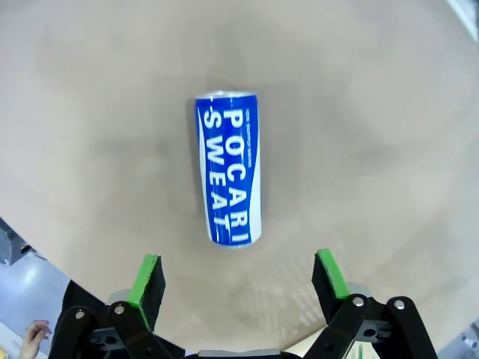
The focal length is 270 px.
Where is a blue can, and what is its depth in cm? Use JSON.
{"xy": [227, 115], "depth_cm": 19.3}
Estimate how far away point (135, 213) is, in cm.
28.1
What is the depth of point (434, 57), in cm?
21.3
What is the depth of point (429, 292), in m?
0.33
